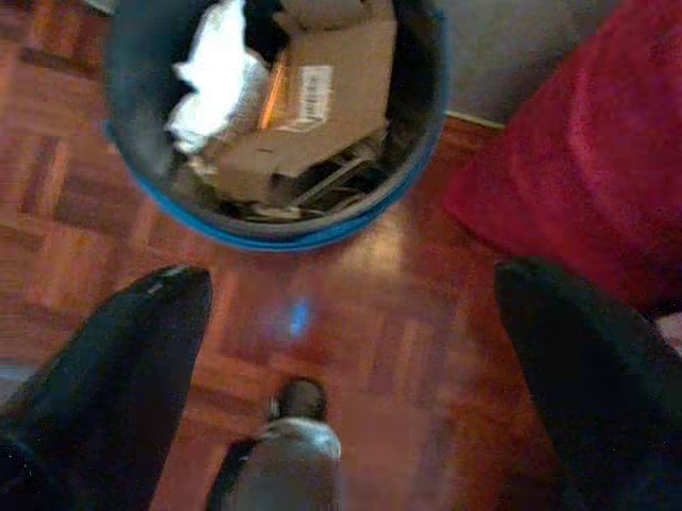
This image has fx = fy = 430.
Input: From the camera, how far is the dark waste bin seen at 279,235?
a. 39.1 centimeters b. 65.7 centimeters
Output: a
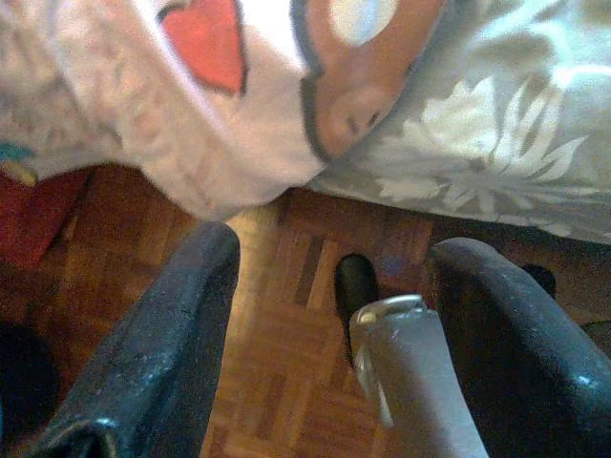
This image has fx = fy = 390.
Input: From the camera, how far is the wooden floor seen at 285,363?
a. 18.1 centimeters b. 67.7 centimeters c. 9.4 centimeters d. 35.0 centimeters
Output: b
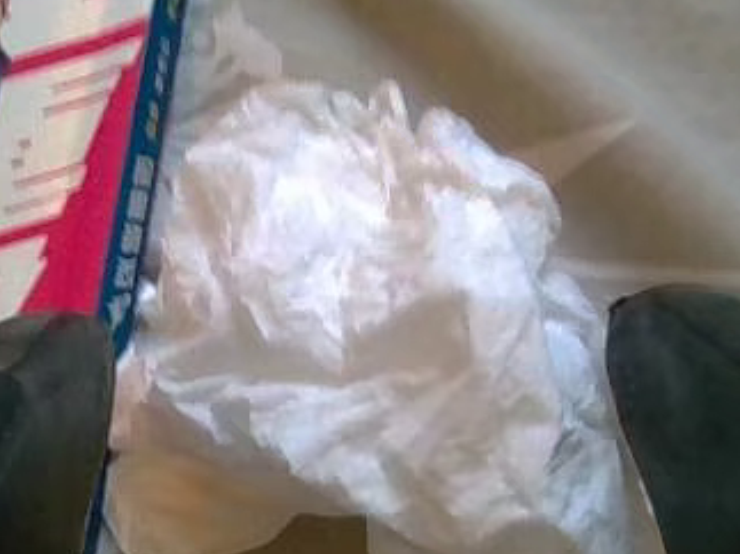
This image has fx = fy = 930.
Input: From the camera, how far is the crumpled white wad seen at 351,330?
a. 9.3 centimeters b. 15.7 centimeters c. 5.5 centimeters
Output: a
